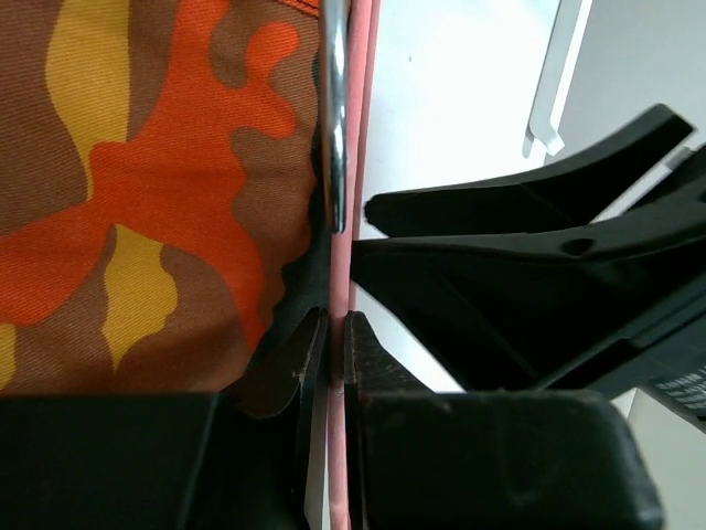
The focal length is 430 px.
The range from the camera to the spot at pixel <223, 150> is 12.0 cm.
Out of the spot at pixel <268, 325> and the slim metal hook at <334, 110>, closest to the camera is the slim metal hook at <334, 110>.
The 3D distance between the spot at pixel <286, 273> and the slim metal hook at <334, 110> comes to 5.8 cm.
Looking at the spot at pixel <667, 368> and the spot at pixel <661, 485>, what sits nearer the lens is the spot at pixel <667, 368>.
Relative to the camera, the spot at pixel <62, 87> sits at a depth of 9.4 cm.
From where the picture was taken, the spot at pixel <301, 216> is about 14.2 cm away.
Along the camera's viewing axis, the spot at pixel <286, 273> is 15.2 cm out.
